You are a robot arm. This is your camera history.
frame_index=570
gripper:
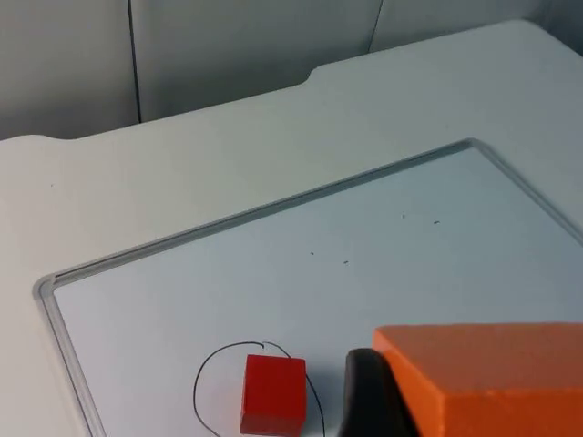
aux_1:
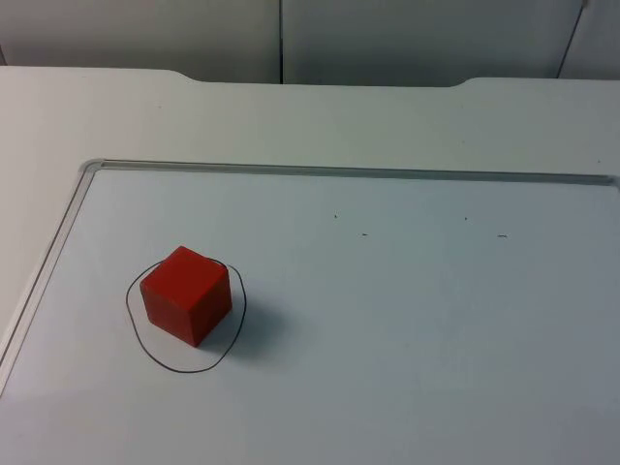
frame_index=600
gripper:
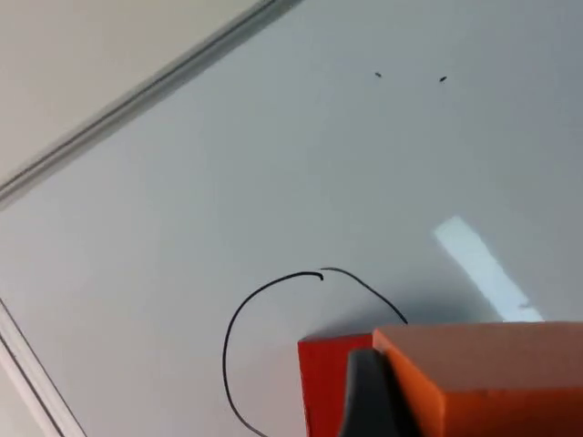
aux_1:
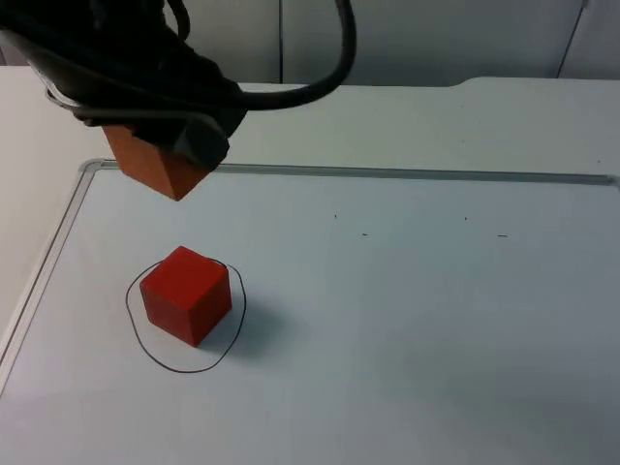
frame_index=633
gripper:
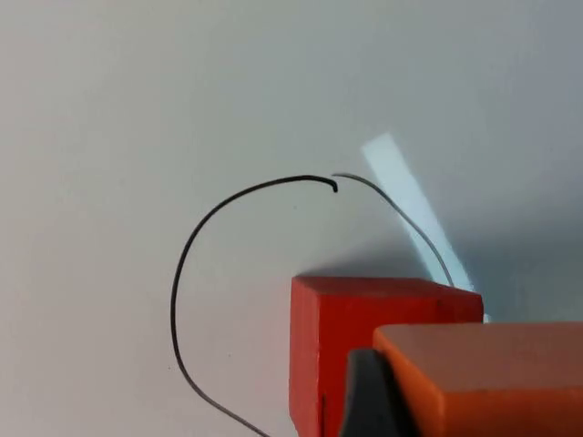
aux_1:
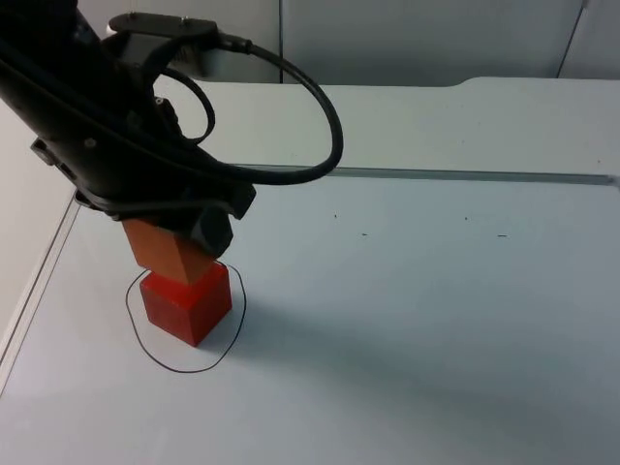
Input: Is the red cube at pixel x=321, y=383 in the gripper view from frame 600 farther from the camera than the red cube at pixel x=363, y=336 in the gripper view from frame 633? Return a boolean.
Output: true
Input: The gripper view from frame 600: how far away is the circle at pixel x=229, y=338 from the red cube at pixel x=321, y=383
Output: ~7.7 cm
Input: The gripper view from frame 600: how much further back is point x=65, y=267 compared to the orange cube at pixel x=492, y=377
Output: ~24.0 cm
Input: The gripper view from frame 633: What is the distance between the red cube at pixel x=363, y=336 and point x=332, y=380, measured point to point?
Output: ~1.5 cm
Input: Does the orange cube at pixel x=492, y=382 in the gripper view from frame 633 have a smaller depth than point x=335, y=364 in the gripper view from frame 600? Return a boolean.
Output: true
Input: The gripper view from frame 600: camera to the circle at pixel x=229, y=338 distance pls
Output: ~31.5 cm
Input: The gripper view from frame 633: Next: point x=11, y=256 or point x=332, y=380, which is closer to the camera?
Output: point x=332, y=380
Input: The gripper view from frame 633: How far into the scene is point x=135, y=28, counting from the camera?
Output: ~20.8 cm
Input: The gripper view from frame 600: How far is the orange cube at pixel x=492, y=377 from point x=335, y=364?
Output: ~17.3 cm
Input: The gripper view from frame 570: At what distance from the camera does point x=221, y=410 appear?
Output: ~48.3 cm
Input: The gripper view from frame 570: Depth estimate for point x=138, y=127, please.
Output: ~71.7 cm
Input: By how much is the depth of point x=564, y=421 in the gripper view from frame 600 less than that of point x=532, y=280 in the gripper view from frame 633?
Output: 14.4 cm
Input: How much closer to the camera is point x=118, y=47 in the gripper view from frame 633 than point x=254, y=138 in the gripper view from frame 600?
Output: 13.8 cm
